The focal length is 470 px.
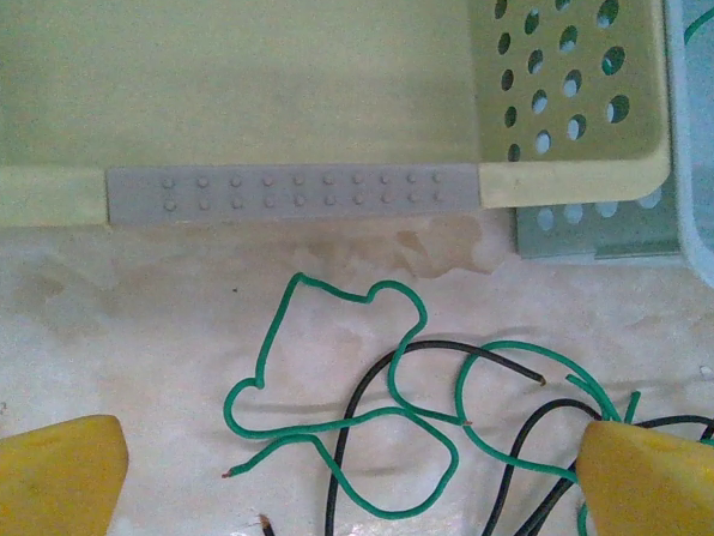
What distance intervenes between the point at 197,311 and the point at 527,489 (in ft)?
0.518

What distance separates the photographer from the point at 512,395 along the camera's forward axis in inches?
8.04

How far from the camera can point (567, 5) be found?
157 millimetres

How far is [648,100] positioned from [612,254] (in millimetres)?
49

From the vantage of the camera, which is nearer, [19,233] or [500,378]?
[19,233]

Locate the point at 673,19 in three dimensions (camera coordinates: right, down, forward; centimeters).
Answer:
(8.7, -6.8, 13.0)

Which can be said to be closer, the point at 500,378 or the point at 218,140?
the point at 218,140

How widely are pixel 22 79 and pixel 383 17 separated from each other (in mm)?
135

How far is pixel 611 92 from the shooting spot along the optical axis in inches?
5.65

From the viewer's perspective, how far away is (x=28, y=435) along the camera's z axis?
0.080m

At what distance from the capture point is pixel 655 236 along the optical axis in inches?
5.42

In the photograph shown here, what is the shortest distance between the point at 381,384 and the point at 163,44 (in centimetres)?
15.0

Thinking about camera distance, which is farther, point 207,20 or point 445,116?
point 445,116

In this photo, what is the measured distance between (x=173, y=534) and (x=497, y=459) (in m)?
0.130

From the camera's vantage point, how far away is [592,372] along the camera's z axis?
218 millimetres

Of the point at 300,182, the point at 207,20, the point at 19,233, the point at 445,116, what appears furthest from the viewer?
the point at 445,116

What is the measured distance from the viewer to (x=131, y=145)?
0.532 ft

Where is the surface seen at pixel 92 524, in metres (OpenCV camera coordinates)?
(-0.048, 0.046, 0.083)

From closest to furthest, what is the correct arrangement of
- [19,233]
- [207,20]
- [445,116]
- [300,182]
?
[300,182], [19,233], [207,20], [445,116]

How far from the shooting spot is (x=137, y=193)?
8.7 centimetres

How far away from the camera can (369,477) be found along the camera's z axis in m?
0.182

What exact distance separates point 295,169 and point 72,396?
4.62 inches

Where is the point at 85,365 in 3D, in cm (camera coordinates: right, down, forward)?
(-9.1, 3.2, 15.5)
